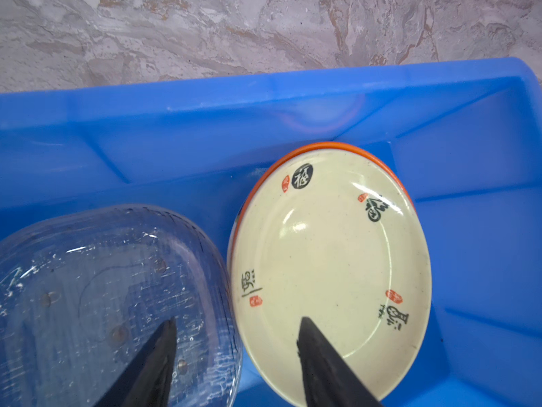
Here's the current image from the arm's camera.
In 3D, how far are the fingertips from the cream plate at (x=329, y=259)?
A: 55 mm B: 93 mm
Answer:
B
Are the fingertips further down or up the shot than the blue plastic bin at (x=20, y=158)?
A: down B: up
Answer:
A
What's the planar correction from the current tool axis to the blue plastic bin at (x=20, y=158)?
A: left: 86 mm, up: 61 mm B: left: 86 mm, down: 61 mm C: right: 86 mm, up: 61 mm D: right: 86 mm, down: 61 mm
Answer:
A
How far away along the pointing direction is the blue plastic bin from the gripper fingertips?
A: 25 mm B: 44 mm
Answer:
A
